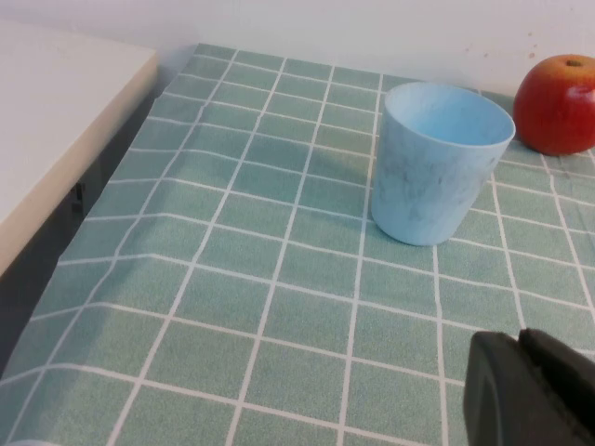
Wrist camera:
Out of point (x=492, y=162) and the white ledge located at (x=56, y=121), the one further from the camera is the white ledge located at (x=56, y=121).
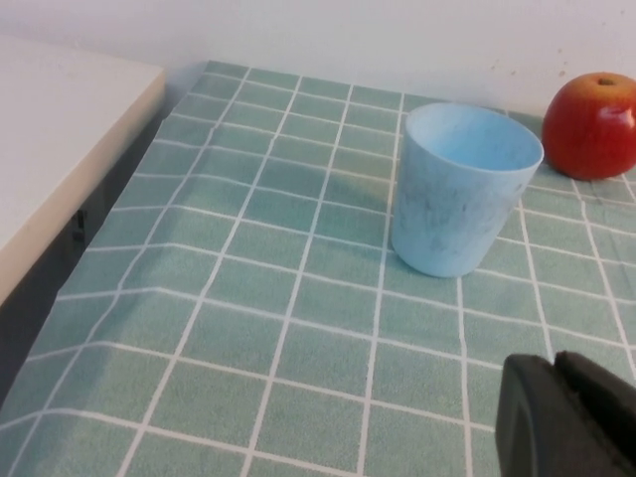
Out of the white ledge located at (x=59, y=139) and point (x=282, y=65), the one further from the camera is point (x=282, y=65).
